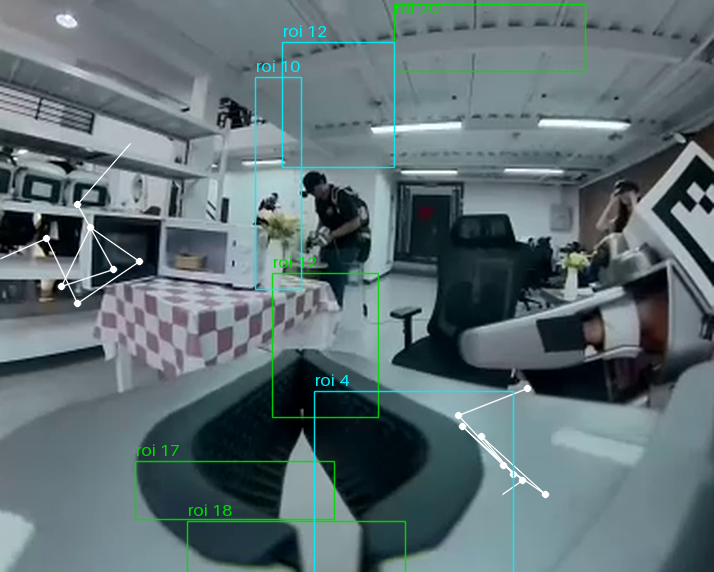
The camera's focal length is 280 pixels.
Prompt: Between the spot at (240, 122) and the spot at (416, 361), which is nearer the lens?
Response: spot at (416, 361)

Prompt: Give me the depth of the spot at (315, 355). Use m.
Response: 0.11

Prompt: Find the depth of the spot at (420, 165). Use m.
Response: 5.09

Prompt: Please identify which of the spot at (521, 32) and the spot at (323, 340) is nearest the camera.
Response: spot at (323, 340)

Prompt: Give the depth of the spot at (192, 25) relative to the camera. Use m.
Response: 1.61

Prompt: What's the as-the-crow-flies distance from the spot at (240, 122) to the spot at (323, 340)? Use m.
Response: 5.11

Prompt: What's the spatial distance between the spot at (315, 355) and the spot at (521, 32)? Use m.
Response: 3.05

